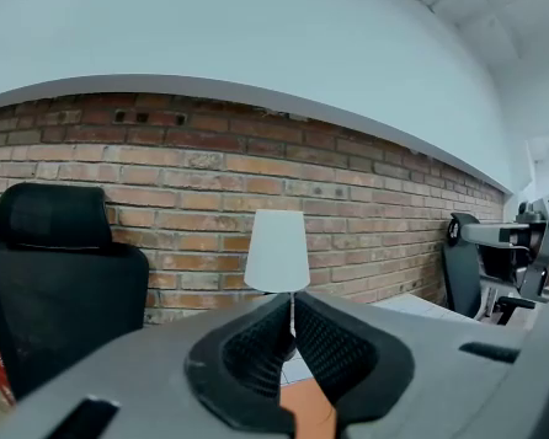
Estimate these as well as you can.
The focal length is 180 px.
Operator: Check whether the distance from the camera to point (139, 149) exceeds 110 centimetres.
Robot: No
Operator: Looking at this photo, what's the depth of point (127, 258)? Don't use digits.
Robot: Forty-three centimetres
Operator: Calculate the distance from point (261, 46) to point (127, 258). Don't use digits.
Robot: Sixty-eight centimetres
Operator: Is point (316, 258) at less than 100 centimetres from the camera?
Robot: Yes
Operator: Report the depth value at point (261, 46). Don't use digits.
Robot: Thirty-eight centimetres
